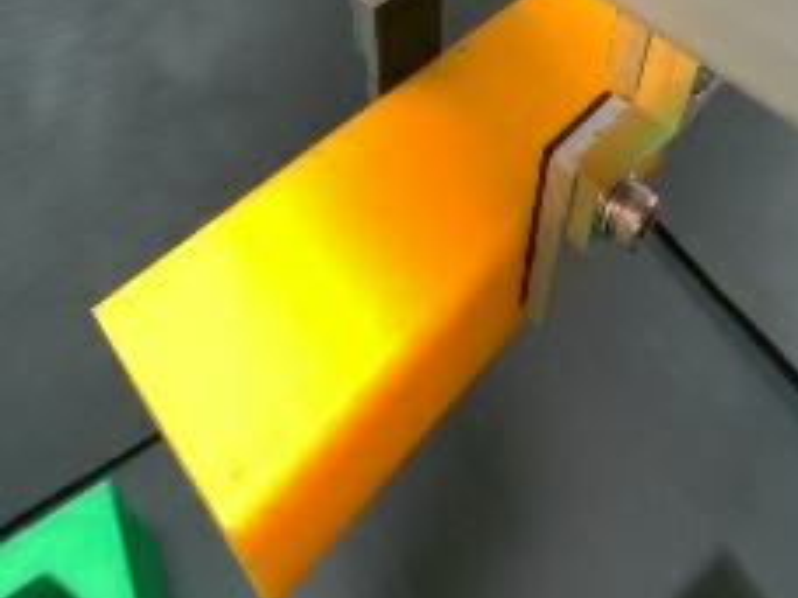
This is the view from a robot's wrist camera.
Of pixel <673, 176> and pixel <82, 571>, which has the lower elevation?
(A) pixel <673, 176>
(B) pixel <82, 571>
A
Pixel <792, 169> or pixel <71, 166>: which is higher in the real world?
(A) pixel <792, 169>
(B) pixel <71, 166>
B
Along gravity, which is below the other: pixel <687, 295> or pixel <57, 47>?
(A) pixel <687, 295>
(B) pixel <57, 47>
A
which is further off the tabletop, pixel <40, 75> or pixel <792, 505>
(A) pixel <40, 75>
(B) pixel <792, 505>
A
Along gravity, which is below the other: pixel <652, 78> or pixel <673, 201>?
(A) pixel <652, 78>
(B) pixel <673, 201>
B
